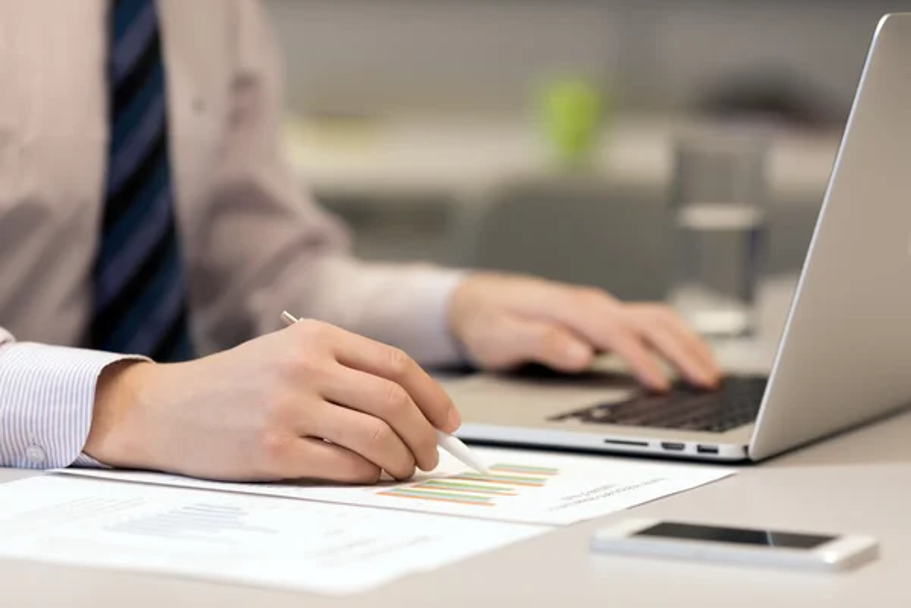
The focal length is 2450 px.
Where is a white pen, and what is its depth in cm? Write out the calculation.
Position in the image: (441, 435)
Endpoints: (281, 313), (489, 471)
Size in the image = √((489 − 281)² + (471 − 313)²) = 261 px
Real size ≈ 12.3 cm
Distance = focal length × real size ÷ size in the image = 2450 × 12.3 ÷ 261 = 115.5 cm
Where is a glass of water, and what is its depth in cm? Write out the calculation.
Position in the image: (718, 230)
Endpoints: (715, 336), (721, 131)
Size in the image = √((721 − 715)² + (336 − 131)²) = 205 px
Real size ≈ 15.0 cm
Distance = focal length × real size ÷ size in the image = 2450 × 15.0 ÷ 205 = 179.3 cm
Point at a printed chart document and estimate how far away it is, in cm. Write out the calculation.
Position in the image: (488, 494)
Endpoints: (59, 471), (729, 471)
Size in the image = 729 − 59 = 670 px
Real size ≈ 30.7 cm
Distance = focal length × real size ÷ size in the image = 2450 × 30.7 ÷ 670 = 112.3 cm
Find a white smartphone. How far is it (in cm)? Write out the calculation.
Position in the image: (735, 546)
Endpoints: (595, 537), (878, 552)
Size in the image = √((878 − 595)² + (552 − 537)²) = 283 px
Real size ≈ 11.4 cm
Distance = focal length × real size ÷ size in the image = 2450 × 11.4 ÷ 283 = 98.7 cm
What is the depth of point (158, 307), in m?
1.561
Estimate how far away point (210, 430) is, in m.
1.129
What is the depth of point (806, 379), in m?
1.196
